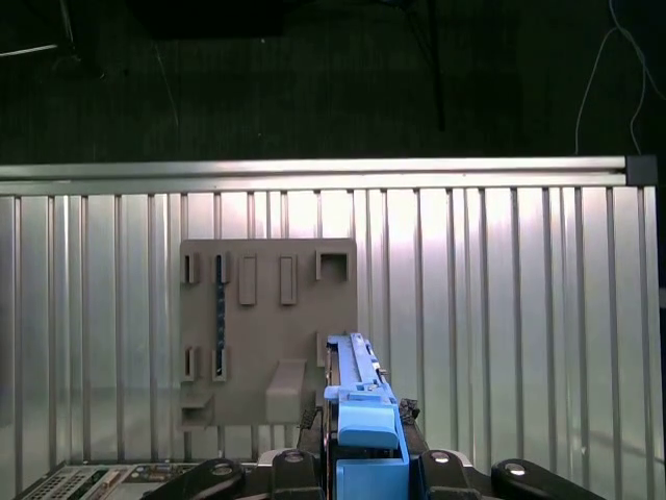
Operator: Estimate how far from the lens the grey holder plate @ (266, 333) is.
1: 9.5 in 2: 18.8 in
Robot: 2
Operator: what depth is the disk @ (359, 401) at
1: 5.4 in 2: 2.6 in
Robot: 1
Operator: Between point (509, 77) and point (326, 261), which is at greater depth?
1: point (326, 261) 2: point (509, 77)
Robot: 2
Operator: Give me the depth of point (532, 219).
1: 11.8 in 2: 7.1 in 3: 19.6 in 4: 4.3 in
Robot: 3
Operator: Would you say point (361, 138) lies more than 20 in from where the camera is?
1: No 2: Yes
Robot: 2
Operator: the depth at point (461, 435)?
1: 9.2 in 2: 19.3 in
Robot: 2
